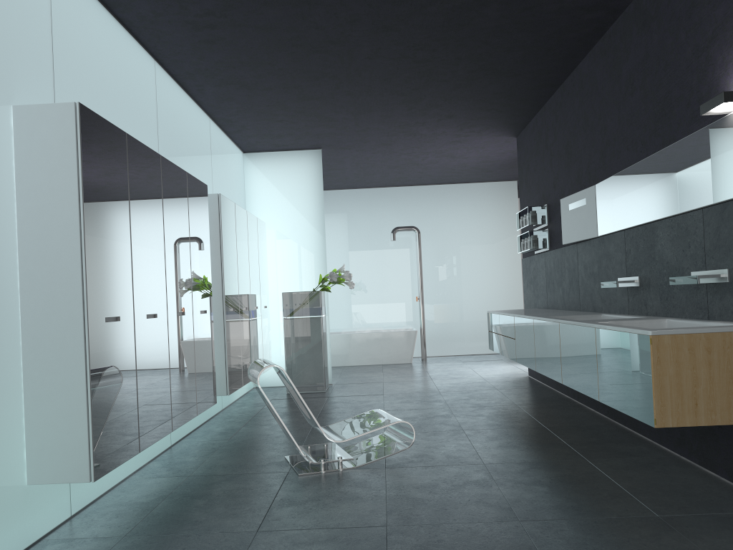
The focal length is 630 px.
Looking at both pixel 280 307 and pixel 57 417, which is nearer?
pixel 57 417

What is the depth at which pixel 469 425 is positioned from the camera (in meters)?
6.47

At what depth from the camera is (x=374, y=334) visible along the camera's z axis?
12.8 m

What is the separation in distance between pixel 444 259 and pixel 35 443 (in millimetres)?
10984

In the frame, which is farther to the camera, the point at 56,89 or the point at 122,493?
the point at 122,493

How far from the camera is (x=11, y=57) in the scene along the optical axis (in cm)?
373

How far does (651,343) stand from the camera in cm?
364

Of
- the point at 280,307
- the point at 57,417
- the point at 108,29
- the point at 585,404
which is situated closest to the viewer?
the point at 57,417

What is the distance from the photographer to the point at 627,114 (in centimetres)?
567

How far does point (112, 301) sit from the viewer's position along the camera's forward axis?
4.04 meters

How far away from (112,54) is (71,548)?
12.3ft

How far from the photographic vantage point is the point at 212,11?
5.28 m

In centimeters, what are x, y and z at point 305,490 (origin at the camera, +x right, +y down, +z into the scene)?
(-44, 144, 451)

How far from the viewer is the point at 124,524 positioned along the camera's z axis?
3.99m

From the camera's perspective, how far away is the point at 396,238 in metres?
14.0

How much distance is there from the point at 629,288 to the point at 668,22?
2.23 meters

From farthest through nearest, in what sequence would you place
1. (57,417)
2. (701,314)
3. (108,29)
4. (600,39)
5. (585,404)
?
(585,404) → (600,39) → (108,29) → (701,314) → (57,417)

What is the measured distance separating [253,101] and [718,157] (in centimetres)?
527

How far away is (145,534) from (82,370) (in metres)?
1.05

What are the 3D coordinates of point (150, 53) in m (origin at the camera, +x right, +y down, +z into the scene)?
(-2.07, -2.25, 6.08)

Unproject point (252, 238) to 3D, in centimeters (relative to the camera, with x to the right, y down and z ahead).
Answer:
(-155, -69, 862)

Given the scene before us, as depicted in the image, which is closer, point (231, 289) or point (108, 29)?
point (108, 29)

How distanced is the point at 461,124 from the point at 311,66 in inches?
125
